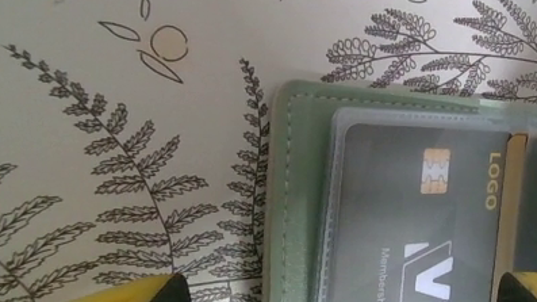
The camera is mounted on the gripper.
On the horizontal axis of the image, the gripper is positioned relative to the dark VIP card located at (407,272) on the left.
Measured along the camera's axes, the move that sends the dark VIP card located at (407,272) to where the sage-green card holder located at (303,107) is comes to 1.0 inches left, 1.6 inches up and 0.5 inches back.
